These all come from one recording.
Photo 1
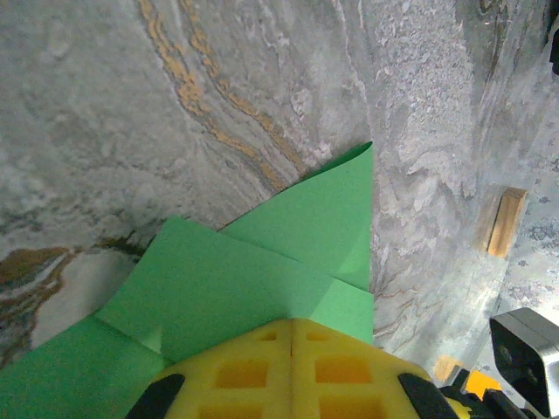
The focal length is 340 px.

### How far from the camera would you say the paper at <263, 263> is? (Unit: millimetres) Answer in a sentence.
I'd estimate 75mm.

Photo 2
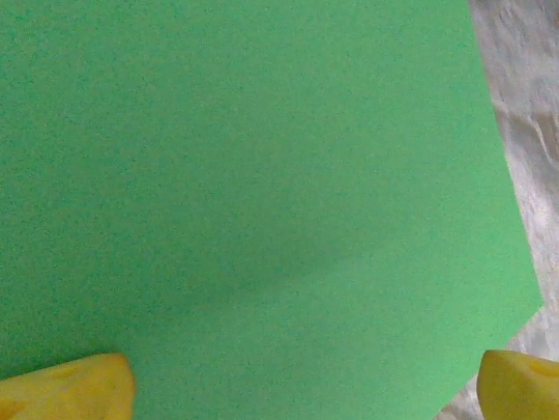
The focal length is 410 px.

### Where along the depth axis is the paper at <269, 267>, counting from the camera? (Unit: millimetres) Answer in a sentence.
It's about 103mm away.

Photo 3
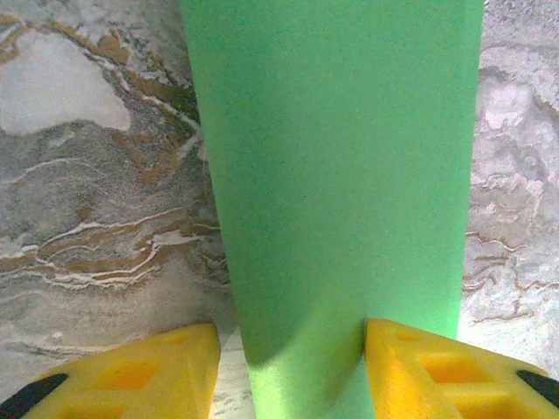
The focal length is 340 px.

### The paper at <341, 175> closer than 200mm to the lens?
yep

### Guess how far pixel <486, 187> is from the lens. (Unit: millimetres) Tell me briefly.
Estimated at 126mm.

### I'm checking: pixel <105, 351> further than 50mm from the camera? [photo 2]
yep

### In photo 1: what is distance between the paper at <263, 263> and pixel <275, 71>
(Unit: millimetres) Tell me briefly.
Roughly 39mm in a straight line.

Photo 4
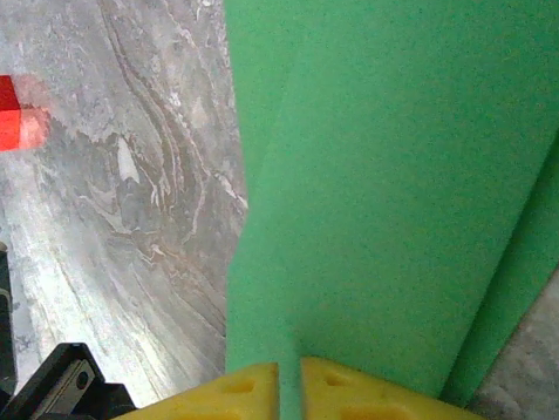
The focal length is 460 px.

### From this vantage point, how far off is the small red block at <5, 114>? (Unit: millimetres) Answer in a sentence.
The small red block at <5, 114> sits about 347mm away.

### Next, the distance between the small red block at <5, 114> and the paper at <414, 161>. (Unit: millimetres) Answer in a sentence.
I get 365mm.

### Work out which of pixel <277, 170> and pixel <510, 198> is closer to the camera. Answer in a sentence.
Pixel <510, 198> is nearer the lens.

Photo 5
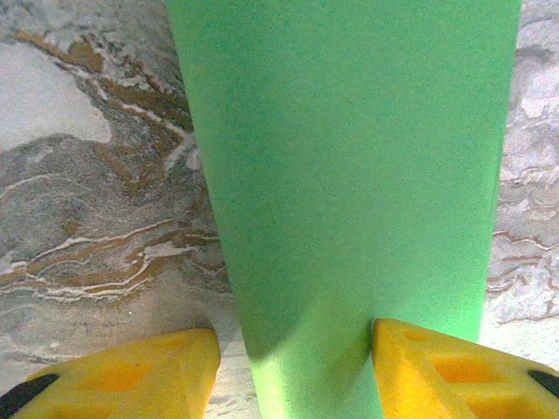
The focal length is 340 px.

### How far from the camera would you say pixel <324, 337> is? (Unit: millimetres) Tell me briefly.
98mm.

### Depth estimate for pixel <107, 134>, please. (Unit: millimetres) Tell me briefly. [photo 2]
84mm from the camera.

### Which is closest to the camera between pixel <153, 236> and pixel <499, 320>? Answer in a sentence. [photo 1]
That would be pixel <153, 236>.

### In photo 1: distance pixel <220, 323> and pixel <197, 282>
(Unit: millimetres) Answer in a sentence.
That's roughly 13mm.

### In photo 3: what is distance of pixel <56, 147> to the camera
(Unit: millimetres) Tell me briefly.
65mm from the camera.

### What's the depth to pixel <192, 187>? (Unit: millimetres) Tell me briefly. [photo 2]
Roughly 92mm.

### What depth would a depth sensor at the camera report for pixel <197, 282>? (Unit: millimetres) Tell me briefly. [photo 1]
About 63mm.

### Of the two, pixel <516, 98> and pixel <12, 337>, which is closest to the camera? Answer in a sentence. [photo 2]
It's pixel <12, 337>.

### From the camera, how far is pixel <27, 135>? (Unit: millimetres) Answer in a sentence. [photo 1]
The camera is 40mm from pixel <27, 135>.

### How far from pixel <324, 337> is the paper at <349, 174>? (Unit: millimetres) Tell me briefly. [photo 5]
roughly 47mm

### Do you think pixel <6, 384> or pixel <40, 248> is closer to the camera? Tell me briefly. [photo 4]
Closer: pixel <6, 384>

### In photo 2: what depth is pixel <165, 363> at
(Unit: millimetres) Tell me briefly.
95mm.

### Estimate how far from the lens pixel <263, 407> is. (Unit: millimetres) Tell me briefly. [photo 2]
Roughly 109mm.

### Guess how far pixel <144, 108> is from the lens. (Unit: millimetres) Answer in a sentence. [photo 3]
Its depth is about 70mm.

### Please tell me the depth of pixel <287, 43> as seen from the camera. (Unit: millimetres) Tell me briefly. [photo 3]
About 73mm from the camera.

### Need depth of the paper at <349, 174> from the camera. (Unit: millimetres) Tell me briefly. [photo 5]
About 85mm.

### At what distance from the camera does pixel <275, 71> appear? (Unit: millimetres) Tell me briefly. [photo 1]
Approximately 65mm.

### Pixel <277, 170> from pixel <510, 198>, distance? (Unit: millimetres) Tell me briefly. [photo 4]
Somewhere around 45mm.

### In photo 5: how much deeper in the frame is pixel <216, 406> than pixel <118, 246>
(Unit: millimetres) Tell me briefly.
Estimated 26mm.

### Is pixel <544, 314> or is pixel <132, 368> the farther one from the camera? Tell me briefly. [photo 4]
Pixel <132, 368>, by depth.

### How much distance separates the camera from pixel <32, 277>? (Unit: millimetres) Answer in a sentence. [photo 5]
It's about 69mm away.

